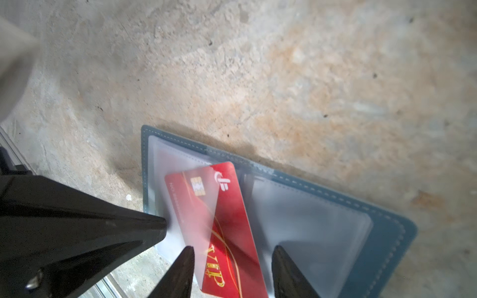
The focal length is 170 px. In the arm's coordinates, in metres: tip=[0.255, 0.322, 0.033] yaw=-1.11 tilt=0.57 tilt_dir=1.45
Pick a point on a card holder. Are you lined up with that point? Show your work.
Card holder: pixel (346, 240)
Going straight down, the gripper lands at: (233, 249)
Gap right in the image ≈ 0.056 m
Gap up in the image ≈ 0.017 m
Image right, in the arm's axes = (cos(yaw), sin(yaw)) = (cos(-1.11), sin(-1.11)) = (0.445, -0.896)
Image up, in the arm's axes = (-sin(yaw), cos(yaw)) = (0.896, 0.445)
Move = gap right * image right + gap up * image up = 0.056 * (0.445, -0.896) + 0.017 * (0.896, 0.445) = (0.040, -0.043) m
Target = tip + move = (0.255, 0.322) + (0.040, -0.043) = (0.295, 0.279) m
Distance to move = sqrt(0.040^2 + (-0.043)^2) = 0.059 m
Lined up (within 0.02 m)? 0.059 >= 0.02, so no
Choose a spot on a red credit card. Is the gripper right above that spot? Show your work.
Red credit card: pixel (232, 277)
Going straight down, the gripper lands at: (233, 249)
Gap right in the image ≈ 0.000 m
Gap up in the image ≈ -0.019 m
Image right, in the arm's axes = (cos(yaw), sin(yaw)) = (cos(-1.11), sin(-1.11)) = (0.445, -0.896)
Image up, in the arm's axes = (-sin(yaw), cos(yaw)) = (0.896, 0.445)
Move = gap right * image right + gap up * image up = 0.000 * (0.445, -0.896) + (-0.019) * (0.896, 0.445) = (-0.017, -0.008) m
Target = tip + move = (0.255, 0.322) + (-0.017, -0.008) = (0.238, 0.314) m
Distance to move = sqrt((-0.017)^2 + (-0.008)^2) = 0.019 m
Lined up (within 0.02 m)? 0.019 < 0.02, so yes
